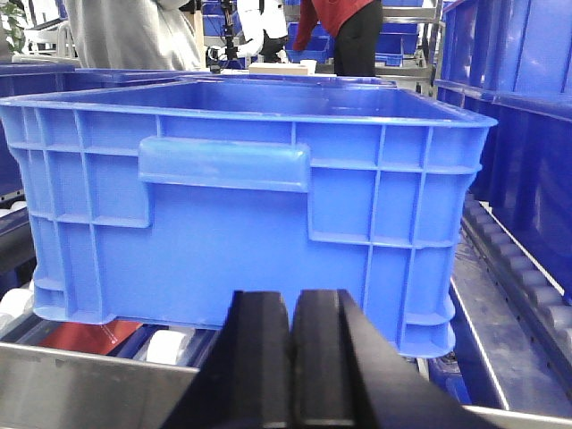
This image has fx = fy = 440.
1. i need the depth for the light-blue ribbed blue bin at <242, 191>
A) 7.7 cm
B) 27.5 cm
C) 52.0 cm
D) 14.6 cm
B
2. Which of these two is further from the camera: point <497, 176>, point <501, 273>?
A) point <501, 273>
B) point <497, 176>
B
3. distance from camera to point <515, 194>?
A) 85.8 cm
B) 53.2 cm
C) 138.4 cm
B
4. Determine whether point <465, 17> or point <479, 343> is closer to the camera.
A) point <465, 17>
B) point <479, 343>
B
5. I need the actual distance from point <479, 343> to the light-blue ribbed blue bin at <242, 191>, not the on-screen one.
A) 36.0 cm
B) 18.5 cm
B
6. How far does point <160, 223> lie from the point of view of this shot?
A) 29.2 cm
B) 45.0 cm
A
7. Quick check: how far is point <160, 223> from point <497, 176>?
A) 75.8 cm
B) 119.2 cm
C) 48.3 cm
C
8. Calculate the distance from point <465, 17> to point <501, 273>.
A) 80.4 cm
B) 21.3 cm
C) 51.6 cm
D) 33.2 cm
C
